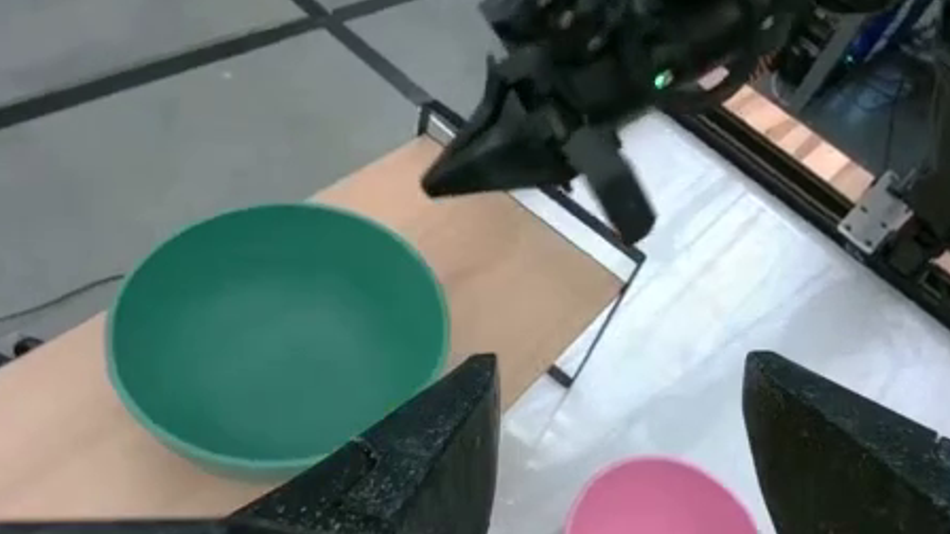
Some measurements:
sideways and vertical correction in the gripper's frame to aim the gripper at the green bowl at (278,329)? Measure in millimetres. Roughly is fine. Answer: Left 156 mm, down 96 mm
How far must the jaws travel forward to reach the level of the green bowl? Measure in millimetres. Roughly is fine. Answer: 223 mm
